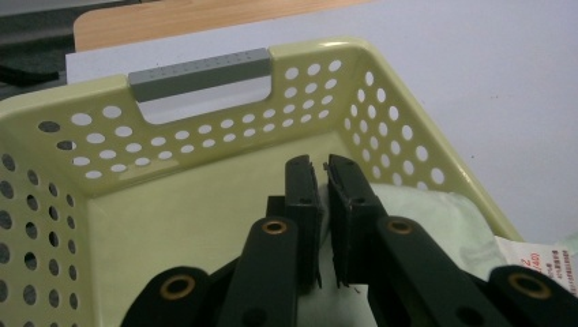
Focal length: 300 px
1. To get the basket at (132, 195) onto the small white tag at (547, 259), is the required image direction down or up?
down
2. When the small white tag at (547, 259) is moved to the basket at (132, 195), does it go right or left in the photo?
left
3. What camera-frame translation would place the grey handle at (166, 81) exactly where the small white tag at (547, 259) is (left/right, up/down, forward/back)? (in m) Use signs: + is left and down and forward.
-0.16, 0.08, -0.05
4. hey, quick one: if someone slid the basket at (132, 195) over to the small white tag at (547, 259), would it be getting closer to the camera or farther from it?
closer
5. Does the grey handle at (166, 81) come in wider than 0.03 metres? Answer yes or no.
No
